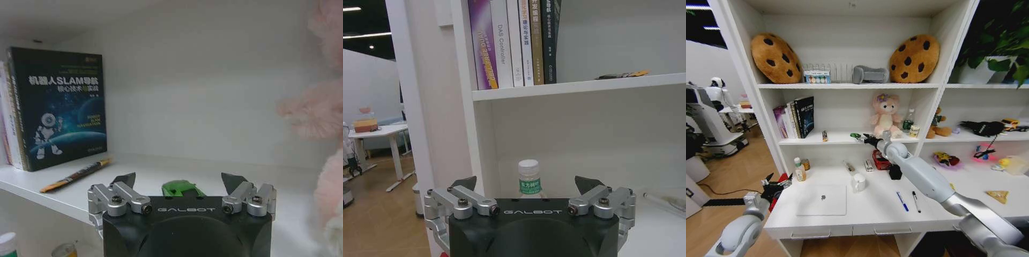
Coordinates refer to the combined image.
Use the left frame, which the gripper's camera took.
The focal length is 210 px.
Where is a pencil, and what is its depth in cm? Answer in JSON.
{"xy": [77, 174], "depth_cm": 37.4}
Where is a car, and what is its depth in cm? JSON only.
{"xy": [181, 188], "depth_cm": 25.8}
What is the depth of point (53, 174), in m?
0.42
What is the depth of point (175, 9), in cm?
40.1
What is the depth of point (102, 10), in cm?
42.8
